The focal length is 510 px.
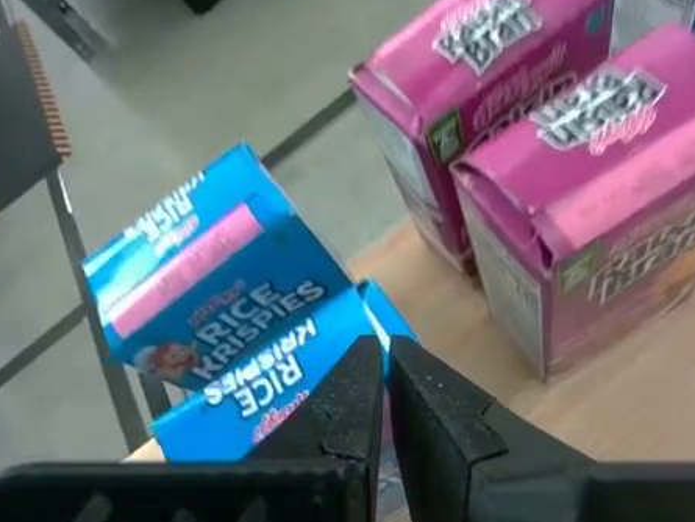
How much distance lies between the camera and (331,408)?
71mm

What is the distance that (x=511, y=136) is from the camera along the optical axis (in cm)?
13.1

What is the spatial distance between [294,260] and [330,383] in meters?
0.089

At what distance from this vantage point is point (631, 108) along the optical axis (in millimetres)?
123

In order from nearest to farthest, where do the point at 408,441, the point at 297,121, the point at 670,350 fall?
the point at 408,441 < the point at 670,350 < the point at 297,121

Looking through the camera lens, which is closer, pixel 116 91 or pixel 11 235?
pixel 11 235

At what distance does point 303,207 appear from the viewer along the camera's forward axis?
161.1 cm

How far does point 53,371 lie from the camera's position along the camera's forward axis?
167.7 cm

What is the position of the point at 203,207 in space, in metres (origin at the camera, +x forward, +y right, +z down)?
(0.158, -0.045, -0.017)

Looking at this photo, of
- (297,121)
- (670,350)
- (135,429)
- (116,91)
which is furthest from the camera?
(116,91)

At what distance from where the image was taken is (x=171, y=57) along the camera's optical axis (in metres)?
2.251

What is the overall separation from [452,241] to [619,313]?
6.5 centimetres

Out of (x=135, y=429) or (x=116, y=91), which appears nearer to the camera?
(x=135, y=429)

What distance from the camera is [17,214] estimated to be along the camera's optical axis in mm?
2152

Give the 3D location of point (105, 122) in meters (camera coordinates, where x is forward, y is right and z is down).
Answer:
(2.212, -1.070, -0.609)

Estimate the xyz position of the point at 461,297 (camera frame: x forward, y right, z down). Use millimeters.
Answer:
(250, 56, 18)

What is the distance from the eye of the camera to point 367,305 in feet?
0.414

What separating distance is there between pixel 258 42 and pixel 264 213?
212.9 cm

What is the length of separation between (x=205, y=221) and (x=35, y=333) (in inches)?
78.04

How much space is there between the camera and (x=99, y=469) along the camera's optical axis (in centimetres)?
3.5

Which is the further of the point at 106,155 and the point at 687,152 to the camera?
the point at 106,155

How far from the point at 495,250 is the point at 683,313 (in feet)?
0.403
